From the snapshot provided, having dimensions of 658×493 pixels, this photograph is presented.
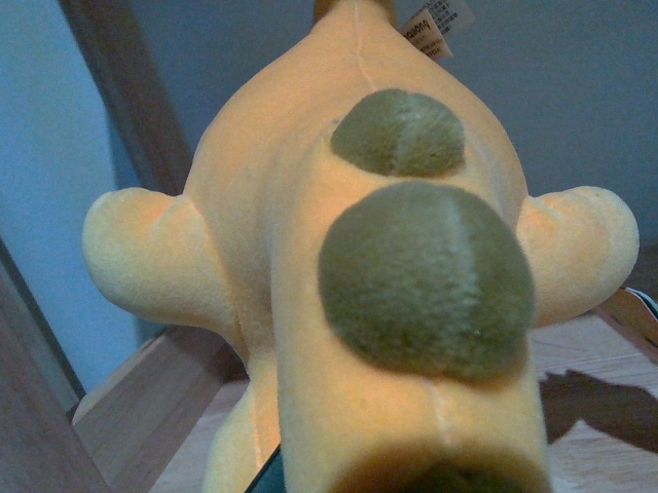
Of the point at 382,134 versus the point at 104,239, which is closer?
the point at 382,134

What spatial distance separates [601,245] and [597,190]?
0.069ft

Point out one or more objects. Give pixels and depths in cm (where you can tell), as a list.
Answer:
- sewn-in tag (436, 26)
- wooden shelf board (595, 395)
- orange-yellow plush animal (340, 277): 4.9 cm

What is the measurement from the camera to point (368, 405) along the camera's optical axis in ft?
0.151

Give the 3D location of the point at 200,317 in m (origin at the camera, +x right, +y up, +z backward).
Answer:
(-0.036, -0.019, -0.115)

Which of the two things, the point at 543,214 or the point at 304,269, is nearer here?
the point at 304,269

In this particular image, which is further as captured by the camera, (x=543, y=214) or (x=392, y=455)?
(x=543, y=214)

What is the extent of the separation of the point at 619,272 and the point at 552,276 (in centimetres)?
2.5

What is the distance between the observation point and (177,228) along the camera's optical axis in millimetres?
113

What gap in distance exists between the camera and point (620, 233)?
0.123m

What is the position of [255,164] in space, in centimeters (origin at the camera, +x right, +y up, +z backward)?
(-1.8, 2.1, -10.0)

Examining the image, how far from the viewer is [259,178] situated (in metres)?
0.096

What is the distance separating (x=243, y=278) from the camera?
10.6 cm

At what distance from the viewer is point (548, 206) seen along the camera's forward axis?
0.123m

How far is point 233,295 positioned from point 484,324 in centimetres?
7.9

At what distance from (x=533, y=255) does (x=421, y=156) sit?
0.075 meters

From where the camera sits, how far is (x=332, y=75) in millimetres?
112

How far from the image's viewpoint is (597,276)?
0.120m
